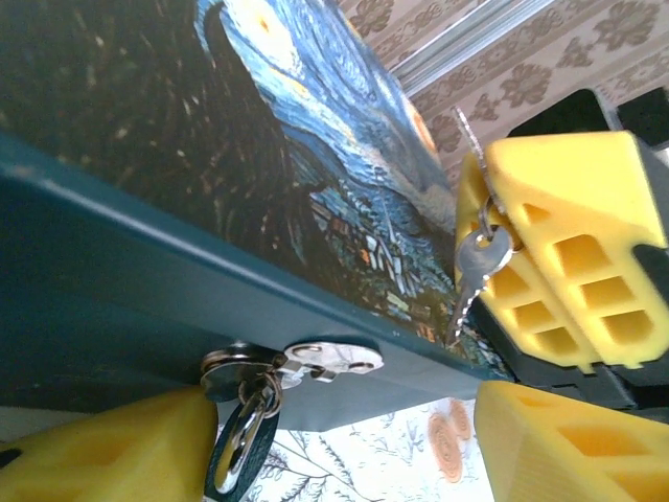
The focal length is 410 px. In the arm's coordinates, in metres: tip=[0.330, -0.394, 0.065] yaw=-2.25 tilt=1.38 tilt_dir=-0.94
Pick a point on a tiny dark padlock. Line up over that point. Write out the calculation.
Tiny dark padlock: pixel (238, 445)
Spot straight below the gripper: (345, 400)
Gap right in the picture ≈ -0.017 m
Gap up in the picture ≈ -0.011 m
Picture right, in the arm's axes = (cos(yaw), sin(yaw)) = (cos(-2.25), sin(-2.25)) = (-0.628, -0.778)
Picture up, in the arm's axes = (-sin(yaw), cos(yaw)) = (0.778, -0.628)
Move = gap right × picture right + gap up × picture up = -0.017 × (-0.628, -0.778) + (-0.011) × (0.778, -0.628) = (0.002, 0.020) m
Goal = tip + move = (0.330, -0.394) + (0.002, 0.020) = (0.332, -0.374) m
Distance to move = √(0.002² + 0.020²) = 0.02010 m
Lined up already (within 0.02 m)? 0.02010 ≥ 0.02, so no
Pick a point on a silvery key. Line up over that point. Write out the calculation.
Silvery key: pixel (476, 267)
Spot straight below the gripper: (345, 400)
Gap right in the picture ≈ 0.005 m
Gap up in the picture ≈ 0.026 m
Picture right, in the arm's axes = (cos(yaw), sin(yaw)) = (cos(-2.25), sin(-2.25)) = (-0.628, -0.778)
Picture up, in the arm's axes = (-sin(yaw), cos(yaw)) = (0.778, -0.628)
Move = gap right × picture right + gap up × picture up = 0.005 × (-0.628, -0.778) + 0.026 × (0.778, -0.628) = (0.017, -0.020) m
Goal = tip + move = (0.330, -0.394) + (0.017, -0.020) = (0.347, -0.414) m
Distance to move = √(0.017² + (-0.020)²) = 0.026 m
Lined up already (within 0.02 m)? 0.026 ≥ 0.02, so no
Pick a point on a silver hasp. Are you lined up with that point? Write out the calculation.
Silver hasp: pixel (330, 359)
Spot straight below the gripper: (345, 400)
Gap right in the picture ≈ -0.022 m
Gap up in the picture ≈ -0.003 m
Picture right, in the arm's axes = (cos(yaw), sin(yaw)) = (cos(-2.25), sin(-2.25)) = (-0.628, -0.778)
Picture up, in the arm's axes = (-sin(yaw), cos(yaw)) = (0.778, -0.628)
Move = gap right × picture right + gap up × picture up = -0.022 × (-0.628, -0.778) + (-0.003) × (0.778, -0.628) = (0.011, 0.019) m
Goal = tip + move = (0.330, -0.394) + (0.011, 0.019) = (0.341, -0.375) m
Distance to move = √(0.011² + 0.019²) = 0.022 m
Lined up (within 0.02 m)? 0.022 ≥ 0.02, so no
